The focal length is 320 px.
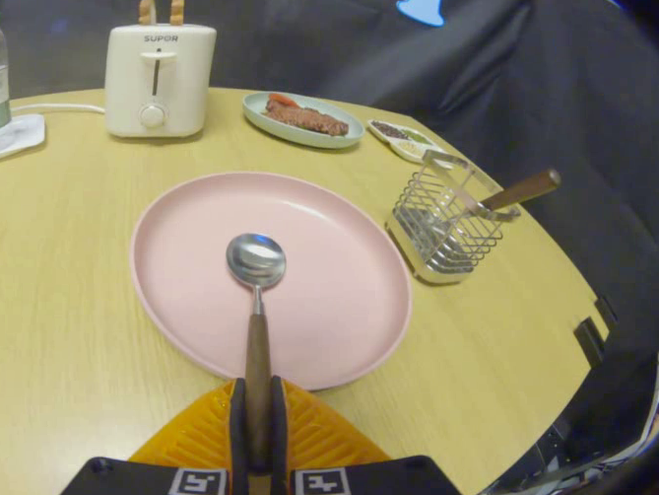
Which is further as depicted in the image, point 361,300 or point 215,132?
point 215,132

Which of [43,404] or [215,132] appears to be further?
[215,132]

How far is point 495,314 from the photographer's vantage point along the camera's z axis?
1.035 ft

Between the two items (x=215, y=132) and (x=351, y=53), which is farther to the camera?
(x=351, y=53)

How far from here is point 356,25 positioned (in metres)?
0.643

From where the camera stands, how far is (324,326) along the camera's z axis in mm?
224

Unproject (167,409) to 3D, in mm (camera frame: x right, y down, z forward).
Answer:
(-86, 106, 143)

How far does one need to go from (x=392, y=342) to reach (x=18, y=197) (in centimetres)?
36.2

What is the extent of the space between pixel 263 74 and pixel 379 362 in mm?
771

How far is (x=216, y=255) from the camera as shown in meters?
0.236

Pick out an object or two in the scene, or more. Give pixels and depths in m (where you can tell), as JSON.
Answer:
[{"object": "pink plate", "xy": [336, 303], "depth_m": 0.245}, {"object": "small sauce dish", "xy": [400, 137], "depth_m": 0.602}, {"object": "white toaster", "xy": [159, 81], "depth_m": 0.276}, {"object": "wooden utensil handle", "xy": [521, 189], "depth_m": 0.195}, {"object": "spoon", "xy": [257, 283], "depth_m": 0.224}, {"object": "wire cutlery holder", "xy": [444, 229]}]

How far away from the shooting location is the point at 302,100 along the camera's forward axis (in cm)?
55.7

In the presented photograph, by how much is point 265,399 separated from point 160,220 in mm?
175

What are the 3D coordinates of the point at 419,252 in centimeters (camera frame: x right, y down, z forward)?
(8.8, 0.5, 30.8)

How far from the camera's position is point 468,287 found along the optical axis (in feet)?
1.092

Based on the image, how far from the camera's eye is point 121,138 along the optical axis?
12.83 inches

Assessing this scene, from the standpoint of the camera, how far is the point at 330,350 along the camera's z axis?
0.682ft

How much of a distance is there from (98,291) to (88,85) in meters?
0.671
